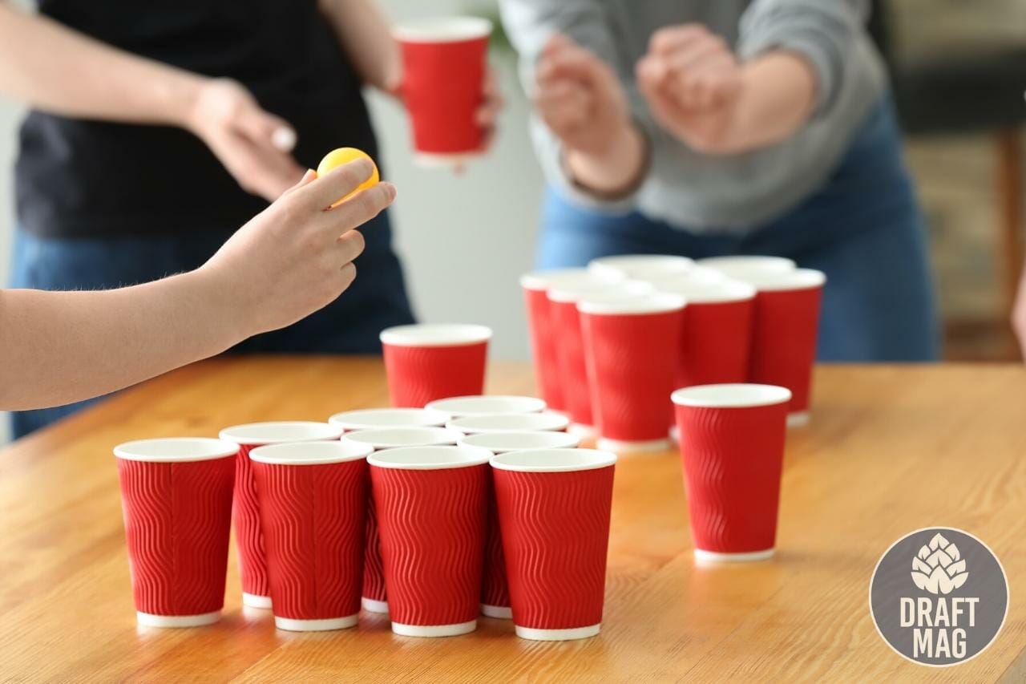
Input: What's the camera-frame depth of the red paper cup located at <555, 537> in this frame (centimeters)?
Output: Around 147.2 centimeters
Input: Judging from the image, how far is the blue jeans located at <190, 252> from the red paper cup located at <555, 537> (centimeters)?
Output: Around 90.3 centimeters
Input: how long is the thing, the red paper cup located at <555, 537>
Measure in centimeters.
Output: Around 11.8 centimeters
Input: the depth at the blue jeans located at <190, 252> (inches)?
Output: Around 90.0 inches
